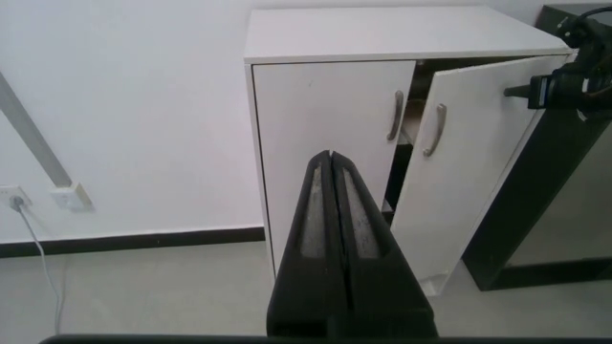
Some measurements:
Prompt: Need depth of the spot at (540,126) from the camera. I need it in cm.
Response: 69.7 centimeters

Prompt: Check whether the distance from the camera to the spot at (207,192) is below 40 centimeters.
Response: Nope

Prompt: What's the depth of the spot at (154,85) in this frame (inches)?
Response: 28.0 inches

